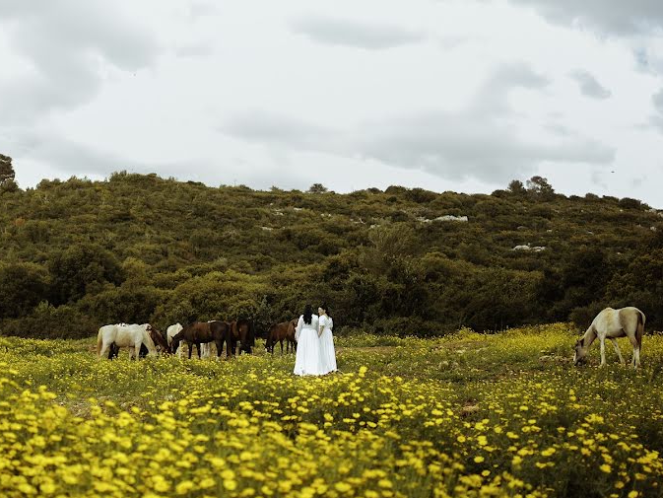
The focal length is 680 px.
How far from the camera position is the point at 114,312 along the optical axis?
36.6 m

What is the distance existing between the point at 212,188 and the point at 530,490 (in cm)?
7471

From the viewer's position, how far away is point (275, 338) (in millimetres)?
23890

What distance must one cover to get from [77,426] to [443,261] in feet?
130

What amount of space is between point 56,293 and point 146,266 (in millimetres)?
7017

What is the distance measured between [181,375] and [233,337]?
840cm

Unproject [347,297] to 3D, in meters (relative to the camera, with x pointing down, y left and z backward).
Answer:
(2.33, -0.76, -32.92)

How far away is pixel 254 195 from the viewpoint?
254 feet

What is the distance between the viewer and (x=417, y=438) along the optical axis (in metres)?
8.61

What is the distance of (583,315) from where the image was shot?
2909cm

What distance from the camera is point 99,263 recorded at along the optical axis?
138 feet

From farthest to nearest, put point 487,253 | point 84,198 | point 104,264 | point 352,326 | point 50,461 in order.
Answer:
1. point 84,198
2. point 487,253
3. point 104,264
4. point 352,326
5. point 50,461

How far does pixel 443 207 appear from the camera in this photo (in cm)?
7240

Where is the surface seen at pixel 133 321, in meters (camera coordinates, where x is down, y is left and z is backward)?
(3.91, 10.63, -36.45)

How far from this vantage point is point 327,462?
595 cm

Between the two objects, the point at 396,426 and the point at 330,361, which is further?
the point at 330,361

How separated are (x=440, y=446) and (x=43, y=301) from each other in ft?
113

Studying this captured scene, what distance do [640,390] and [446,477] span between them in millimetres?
8146

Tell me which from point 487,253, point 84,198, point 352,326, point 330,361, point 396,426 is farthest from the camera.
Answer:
point 84,198

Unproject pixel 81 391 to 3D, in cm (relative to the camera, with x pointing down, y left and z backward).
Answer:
(270, 476, -1290)

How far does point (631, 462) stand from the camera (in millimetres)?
8160

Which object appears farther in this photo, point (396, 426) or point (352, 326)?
point (352, 326)

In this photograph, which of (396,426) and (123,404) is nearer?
(396,426)
